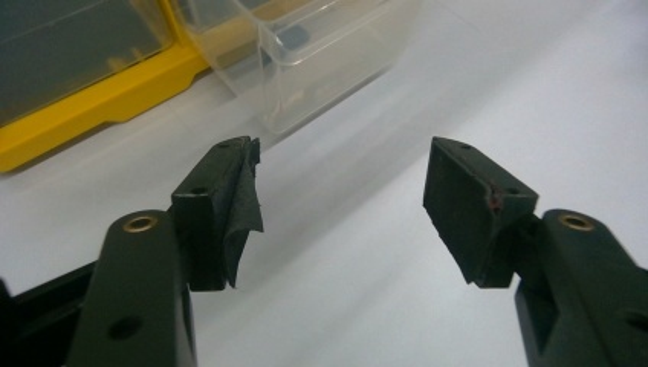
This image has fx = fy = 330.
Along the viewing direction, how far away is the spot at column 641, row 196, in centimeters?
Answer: Roughly 21.9 centimeters
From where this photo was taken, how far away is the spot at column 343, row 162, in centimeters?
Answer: Roughly 21.8 centimeters
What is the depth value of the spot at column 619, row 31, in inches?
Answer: Roughly 11.4 inches
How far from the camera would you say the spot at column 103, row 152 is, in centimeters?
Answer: Roughly 21.0 centimeters
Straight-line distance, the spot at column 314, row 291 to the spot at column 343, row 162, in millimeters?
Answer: Roughly 83 millimeters
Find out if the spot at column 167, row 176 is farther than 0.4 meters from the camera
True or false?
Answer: False
